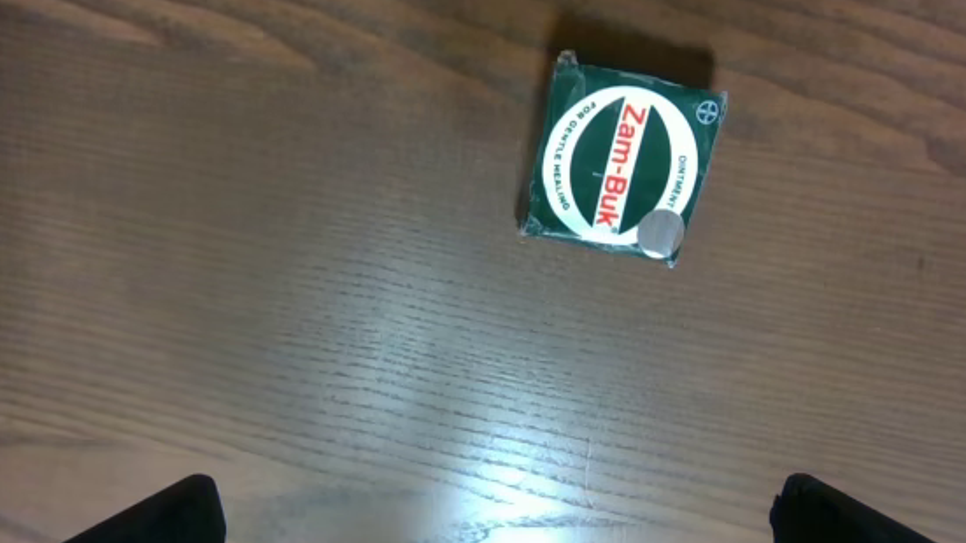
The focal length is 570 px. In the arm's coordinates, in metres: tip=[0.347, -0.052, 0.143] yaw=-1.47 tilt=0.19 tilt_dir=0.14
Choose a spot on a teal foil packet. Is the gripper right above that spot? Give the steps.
Teal foil packet: at (630, 133)
Going straight down, the gripper lands at: (495, 294)
Offset right in the picture ≈ 0.047 m
Offset up in the picture ≈ 0.065 m
Picture right, in the arm's axes = (cos(yaw), sin(yaw)) = (cos(-1.47), sin(-1.47)) = (0.101, -0.995)
Picture up, in the arm's axes = (-sin(yaw), cos(yaw)) = (0.995, 0.101)
Move = offset right · picture right + offset up · picture up = 0.047 · (0.101, -0.995) + 0.065 · (0.995, 0.101) = (0.069, -0.040) m
Goal = tip + move = (0.347, -0.052) + (0.069, -0.040) = (0.416, -0.092) m
Distance to move = √(0.069² + (-0.040)²) = 0.080 m
Lined up (within 0.02 m)? 0.080 ≥ 0.02, so no
